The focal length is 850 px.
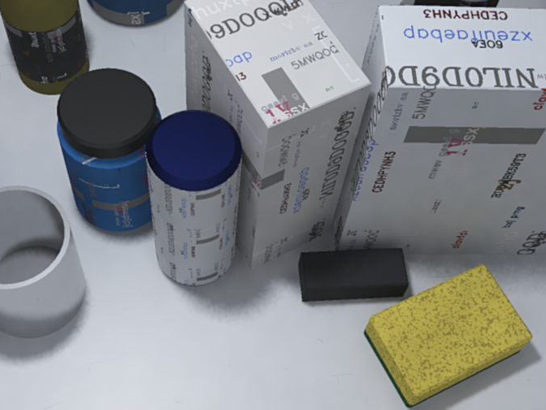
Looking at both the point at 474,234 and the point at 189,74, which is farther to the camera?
the point at 474,234

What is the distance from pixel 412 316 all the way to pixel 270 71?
19.1 centimetres

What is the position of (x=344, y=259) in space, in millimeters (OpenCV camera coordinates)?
(47, 36, 561)

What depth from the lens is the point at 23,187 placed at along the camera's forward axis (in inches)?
19.88

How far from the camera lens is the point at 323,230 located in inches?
23.07

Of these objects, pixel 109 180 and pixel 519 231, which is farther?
pixel 519 231

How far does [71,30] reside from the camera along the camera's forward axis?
589 millimetres

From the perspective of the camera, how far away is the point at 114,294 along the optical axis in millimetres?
560

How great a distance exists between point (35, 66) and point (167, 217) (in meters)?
0.191

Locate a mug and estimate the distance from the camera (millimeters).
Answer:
[10, 254], 564 millimeters

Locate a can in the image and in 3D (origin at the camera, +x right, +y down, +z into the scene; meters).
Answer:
(194, 194), at (-0.042, -0.005, 0.457)

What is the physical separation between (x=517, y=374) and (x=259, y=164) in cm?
23.1

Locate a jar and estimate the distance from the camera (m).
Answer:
(108, 146), 0.490 m

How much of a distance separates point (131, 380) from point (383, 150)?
21.4 cm

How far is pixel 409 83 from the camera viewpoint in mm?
423

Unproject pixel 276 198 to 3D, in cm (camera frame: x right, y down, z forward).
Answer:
(0.2, -0.4, 50.2)

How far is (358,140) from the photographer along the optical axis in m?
0.502

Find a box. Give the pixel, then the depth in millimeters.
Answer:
[277,112], 431 millimeters

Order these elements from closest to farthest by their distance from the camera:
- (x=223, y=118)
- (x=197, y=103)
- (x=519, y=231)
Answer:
(x=223, y=118)
(x=197, y=103)
(x=519, y=231)

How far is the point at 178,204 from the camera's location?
0.469 m

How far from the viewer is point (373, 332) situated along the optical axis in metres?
0.540
